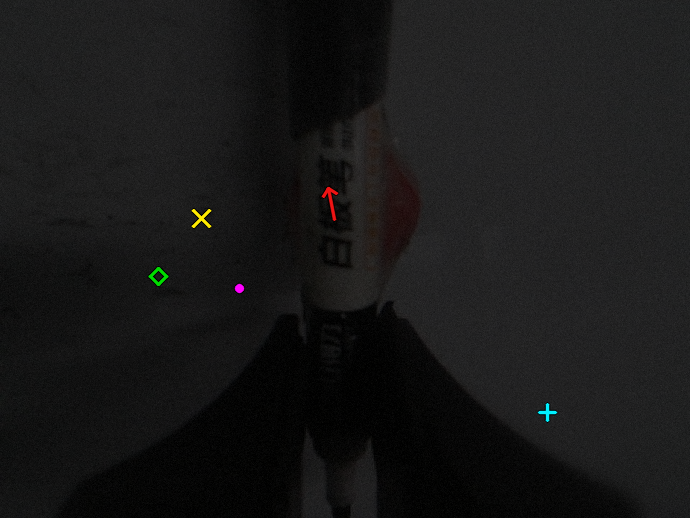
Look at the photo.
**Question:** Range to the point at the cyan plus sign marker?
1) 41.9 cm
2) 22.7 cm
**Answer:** 2

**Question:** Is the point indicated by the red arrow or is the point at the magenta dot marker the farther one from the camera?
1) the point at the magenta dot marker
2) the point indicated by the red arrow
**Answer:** 1

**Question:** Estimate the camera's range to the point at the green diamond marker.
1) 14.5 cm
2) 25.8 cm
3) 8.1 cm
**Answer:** 1

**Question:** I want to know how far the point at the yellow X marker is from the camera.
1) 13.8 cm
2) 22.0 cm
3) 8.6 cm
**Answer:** 1

